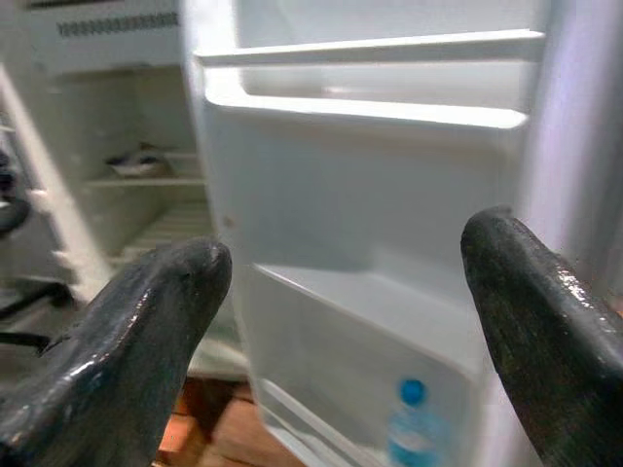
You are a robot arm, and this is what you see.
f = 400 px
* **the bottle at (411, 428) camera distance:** 0.444 m
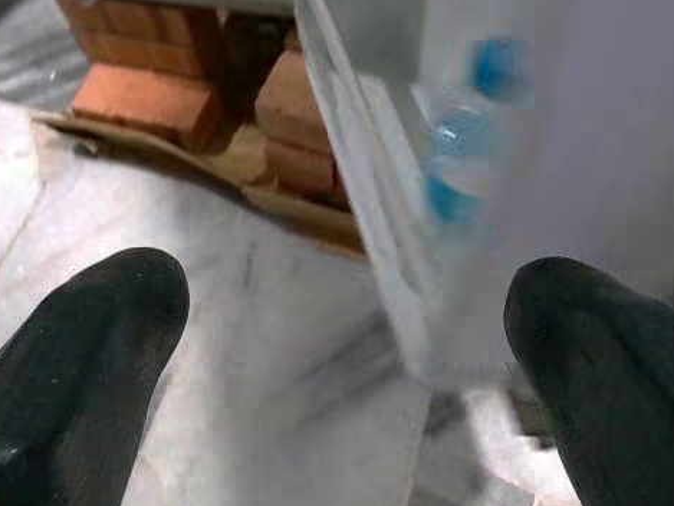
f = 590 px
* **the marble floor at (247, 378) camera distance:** 0.736 m
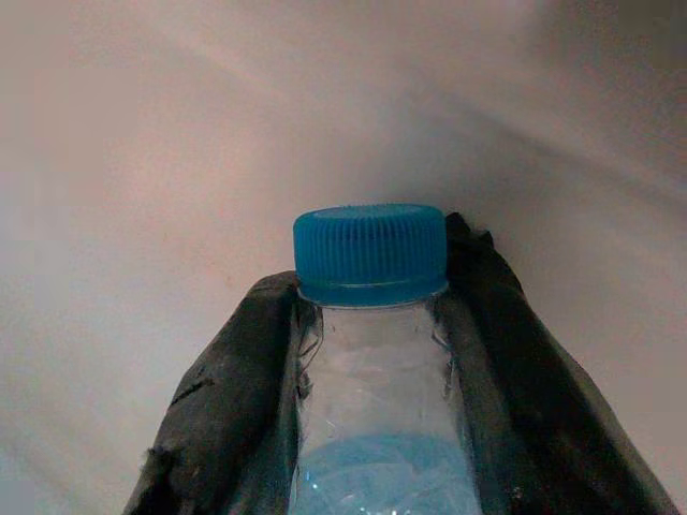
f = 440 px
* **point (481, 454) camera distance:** 0.063 m
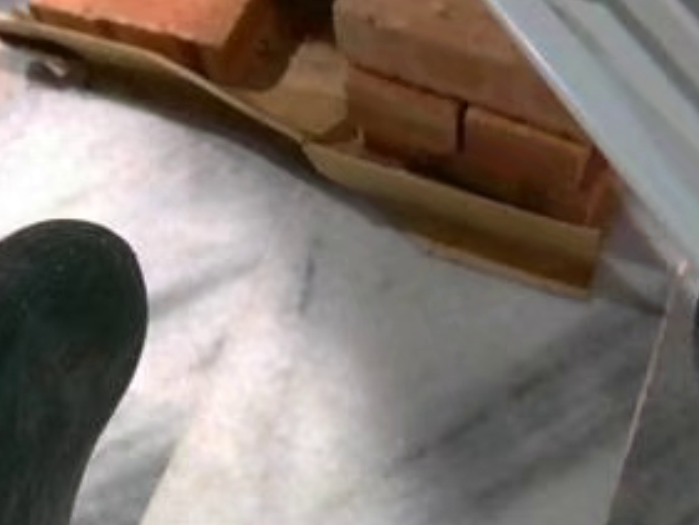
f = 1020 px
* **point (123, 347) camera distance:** 0.100 m
